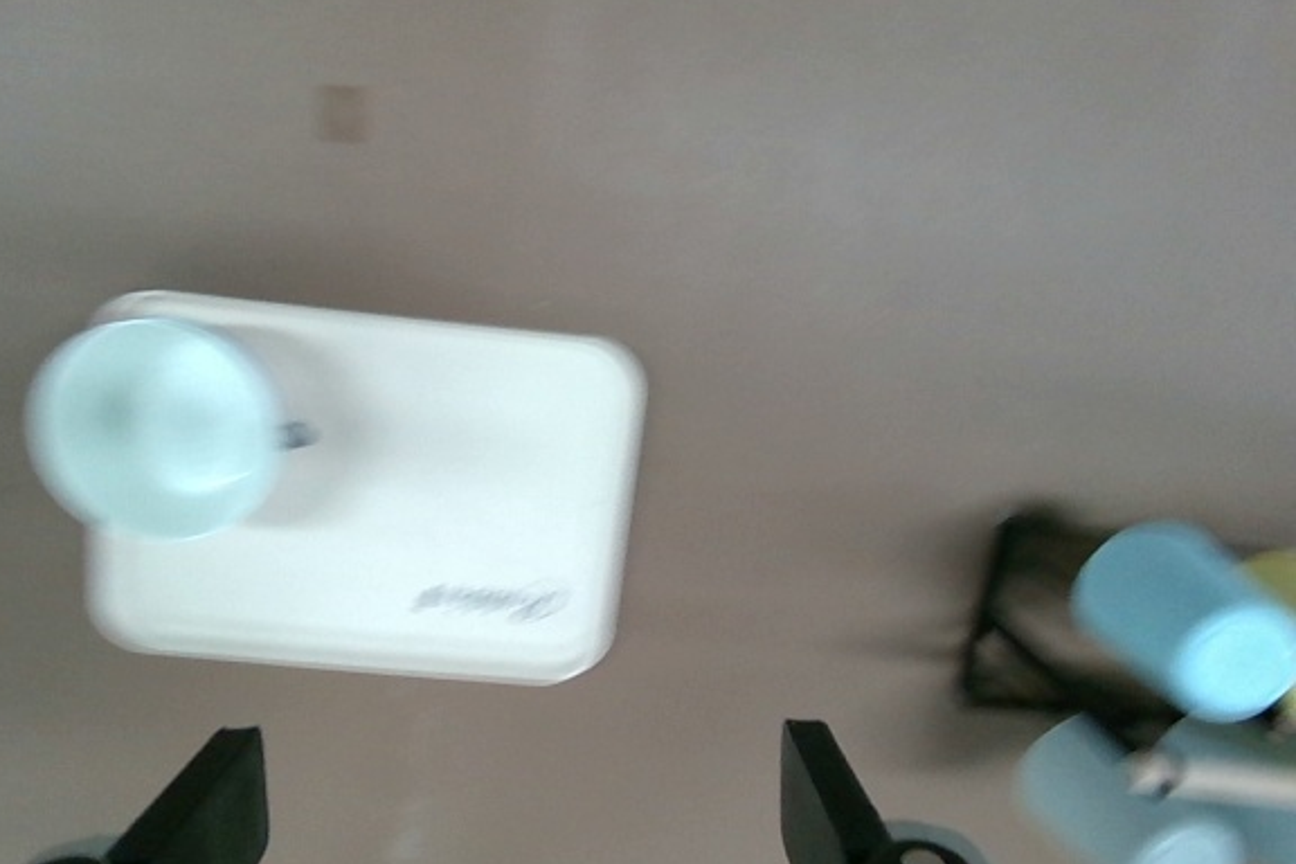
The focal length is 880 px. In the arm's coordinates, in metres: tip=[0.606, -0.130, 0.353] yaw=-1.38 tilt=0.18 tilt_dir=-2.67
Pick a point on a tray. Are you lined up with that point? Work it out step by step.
Tray: pixel (462, 516)
Spot straight below the gripper: (533, 358)
Gap right in the picture ≈ -0.046 m
Gap up in the picture ≈ -0.097 m
Picture right, in the arm's axes = (cos(yaw), sin(yaw)) = (cos(-1.38), sin(-1.38)) = (0.190, -0.982)
Picture up, in the arm's axes = (-sin(yaw), cos(yaw)) = (0.982, 0.190)
Move = gap right · picture right + gap up · picture up = -0.046 · (0.190, -0.982) + (-0.097) · (0.982, 0.190) = (-0.104, 0.027) m
New position = tip + move = (0.606, -0.130) + (-0.104, 0.027) = (0.502, -0.103) m
Length of the move = √((-0.104)² + 0.027²) = 0.107 m
Lined up (within 0.02 m)? 0.107 ≥ 0.02, so no
